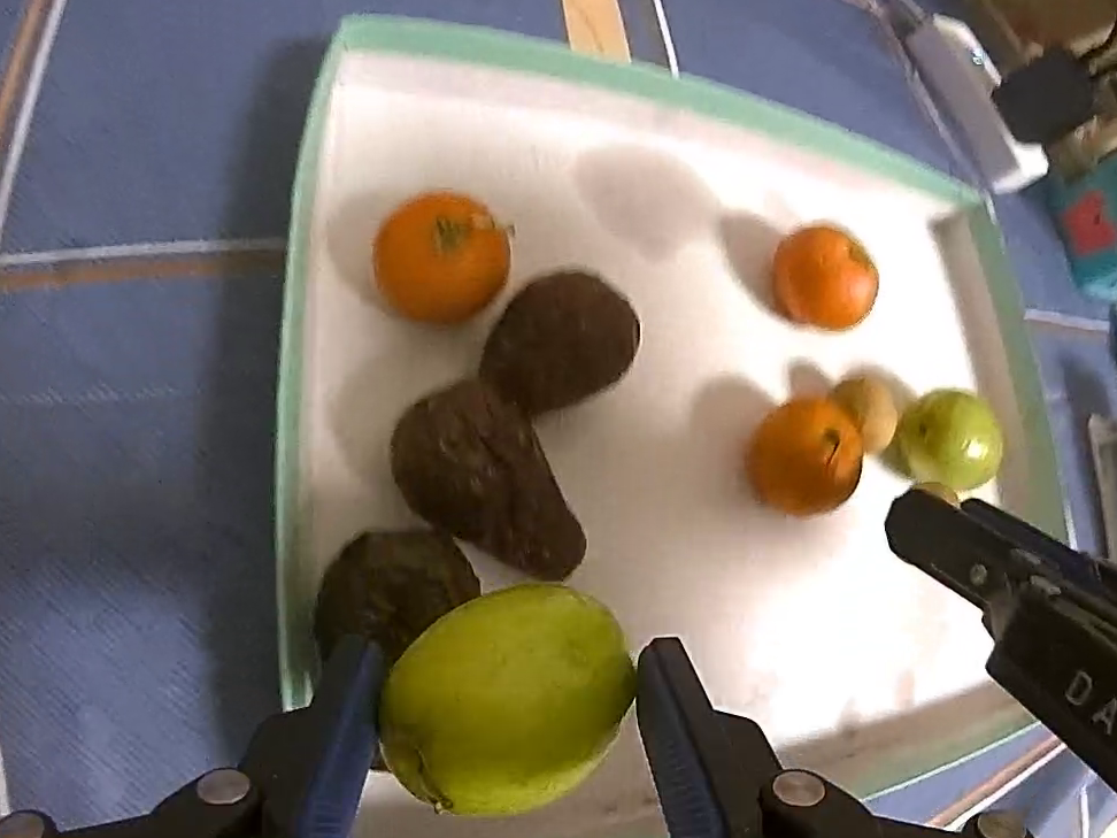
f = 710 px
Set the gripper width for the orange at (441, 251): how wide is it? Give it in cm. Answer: approx. 3.4 cm
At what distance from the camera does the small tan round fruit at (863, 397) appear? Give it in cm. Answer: approx. 20.7 cm
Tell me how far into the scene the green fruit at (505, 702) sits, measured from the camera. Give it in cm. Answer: approx. 10.1 cm
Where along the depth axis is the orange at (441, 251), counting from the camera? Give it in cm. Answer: approx. 16.4 cm
